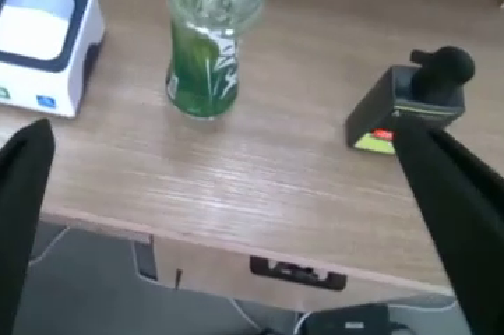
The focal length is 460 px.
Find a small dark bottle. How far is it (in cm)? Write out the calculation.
Position in the image: (418, 92)
Endpoints: (350, 145), (470, 59)
Size in pixels = sqrt((470 - 350)**2 + (145 - 59)**2) = 148 px
Real size ~ 13.2 cm
Depth = focal length * real size / size in pixels = 460 * 13.2 / 148 = 41.0 cm
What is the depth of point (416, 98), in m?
0.381
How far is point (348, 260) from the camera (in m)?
0.429
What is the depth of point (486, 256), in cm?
8.8
